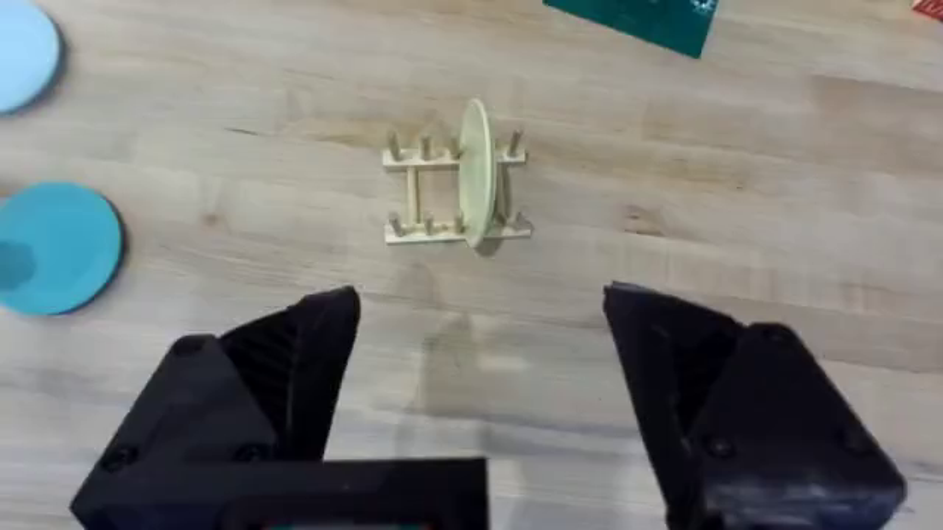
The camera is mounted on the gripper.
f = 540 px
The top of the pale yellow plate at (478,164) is 5 inches above the table.
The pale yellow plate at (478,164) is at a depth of 16 inches.
